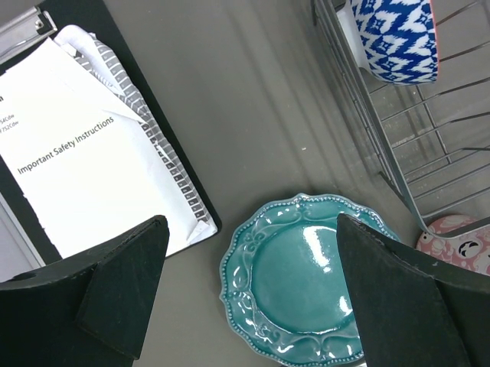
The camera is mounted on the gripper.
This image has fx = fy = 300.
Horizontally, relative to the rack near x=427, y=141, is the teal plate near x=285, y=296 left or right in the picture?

left

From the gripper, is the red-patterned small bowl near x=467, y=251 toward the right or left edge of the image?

right

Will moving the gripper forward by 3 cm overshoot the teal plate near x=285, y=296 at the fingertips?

No

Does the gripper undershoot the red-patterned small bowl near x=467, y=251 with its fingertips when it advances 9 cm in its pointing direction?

No

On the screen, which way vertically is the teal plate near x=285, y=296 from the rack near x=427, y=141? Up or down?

down

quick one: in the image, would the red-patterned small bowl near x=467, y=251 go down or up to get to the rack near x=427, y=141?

up

